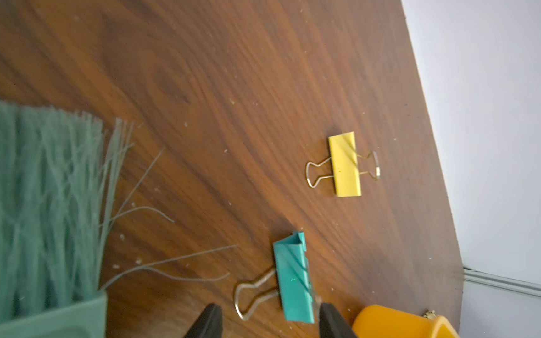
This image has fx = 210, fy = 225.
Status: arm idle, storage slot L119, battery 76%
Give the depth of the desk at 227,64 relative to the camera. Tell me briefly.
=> Estimated at 13.0 cm.
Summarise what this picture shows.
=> A wooden surface holds a yellow binder clip and a teal one, with pale green bristles at the left, a yellow object at the lower right and dark gripper tips at the bottom edge.
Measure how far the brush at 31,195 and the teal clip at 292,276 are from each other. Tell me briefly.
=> Roughly 13.0 cm in a straight line.
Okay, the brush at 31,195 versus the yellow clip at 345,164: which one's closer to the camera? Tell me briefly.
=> Going with the brush.
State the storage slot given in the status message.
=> L119
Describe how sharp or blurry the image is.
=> Slightly soft and blurry
